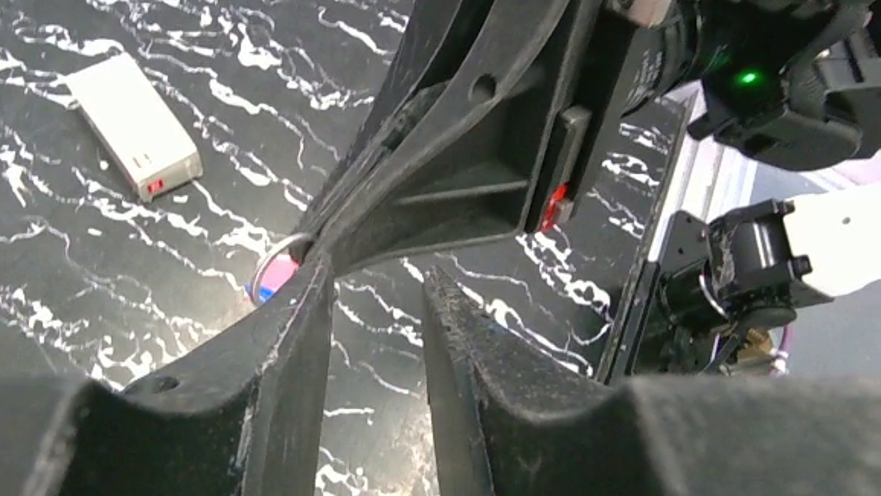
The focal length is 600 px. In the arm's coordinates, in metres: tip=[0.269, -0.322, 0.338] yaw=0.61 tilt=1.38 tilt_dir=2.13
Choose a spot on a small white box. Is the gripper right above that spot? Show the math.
Small white box: pixel (130, 118)
Going straight down, the gripper lands at: (260, 441)
Error right in the image ~ -0.131 m
Error up in the image ~ 0.228 m
Image right, in the arm's axes = (cos(yaw), sin(yaw)) = (cos(0.61), sin(0.61)) = (0.820, 0.573)
Image up, in the arm's axes = (-sin(yaw), cos(yaw)) = (-0.573, 0.820)
Move = error right * image right + error up * image up = -0.131 * (0.820, 0.573) + 0.228 * (-0.573, 0.820) = (-0.238, 0.112) m
Goal = tip + move = (0.269, -0.322) + (-0.238, 0.112) = (0.031, -0.210) m
Length of the move = sqrt((-0.238)**2 + 0.112**2) = 0.263 m
Lined up (within 0.02 m)? 0.263 >= 0.02, so no
